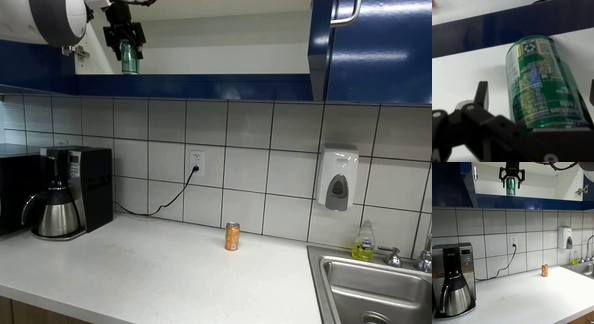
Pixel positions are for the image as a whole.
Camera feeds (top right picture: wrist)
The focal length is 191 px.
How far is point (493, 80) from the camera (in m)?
0.213
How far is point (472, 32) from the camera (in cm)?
21.1
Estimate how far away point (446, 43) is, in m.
0.206
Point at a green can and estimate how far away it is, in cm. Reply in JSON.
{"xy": [543, 83], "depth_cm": 13.5}
